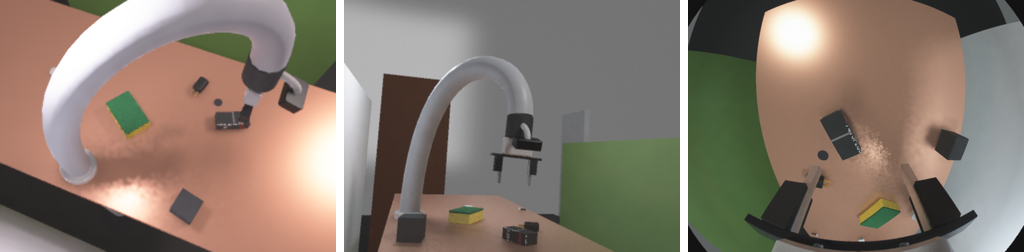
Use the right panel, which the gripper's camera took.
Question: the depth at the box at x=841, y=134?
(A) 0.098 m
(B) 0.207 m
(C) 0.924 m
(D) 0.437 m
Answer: B

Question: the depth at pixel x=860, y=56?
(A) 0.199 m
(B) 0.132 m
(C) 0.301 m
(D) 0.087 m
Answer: A

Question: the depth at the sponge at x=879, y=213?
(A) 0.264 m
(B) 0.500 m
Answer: A

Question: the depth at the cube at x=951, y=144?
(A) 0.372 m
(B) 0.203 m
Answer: B

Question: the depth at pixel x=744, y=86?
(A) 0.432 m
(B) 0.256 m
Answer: A

